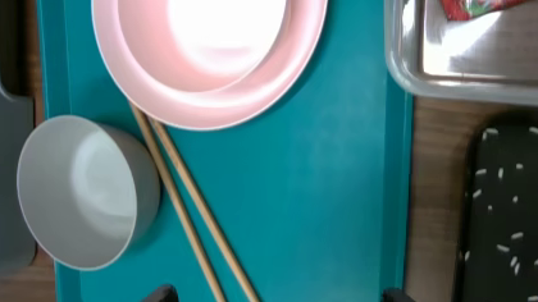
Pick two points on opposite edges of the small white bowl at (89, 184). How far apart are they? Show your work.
Physical size ~ 12.0 cm
Edges: (17, 172), (154, 218)
Apparent size = sqrt((154 - 17)**2 + (218 - 172)**2) = 145 px
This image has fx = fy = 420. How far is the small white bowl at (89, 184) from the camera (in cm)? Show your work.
Depth = focal length * physical size / apparent size = 420 * 12.0 / 145 = 34.8 cm
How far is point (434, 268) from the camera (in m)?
0.280
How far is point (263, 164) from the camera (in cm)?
31.0
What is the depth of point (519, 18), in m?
0.244
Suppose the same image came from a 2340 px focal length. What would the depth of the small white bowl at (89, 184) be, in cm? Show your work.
Depth = focal length * physical size / apparent size = 2340 * 12.0 / 145 = 193.7 cm
